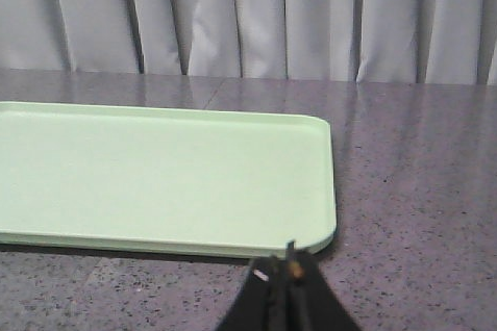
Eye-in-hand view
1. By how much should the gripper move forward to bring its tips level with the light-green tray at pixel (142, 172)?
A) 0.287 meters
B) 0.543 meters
A
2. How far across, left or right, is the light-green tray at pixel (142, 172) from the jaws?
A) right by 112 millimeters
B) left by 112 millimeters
B
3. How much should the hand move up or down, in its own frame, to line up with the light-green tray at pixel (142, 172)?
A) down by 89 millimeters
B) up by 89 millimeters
A
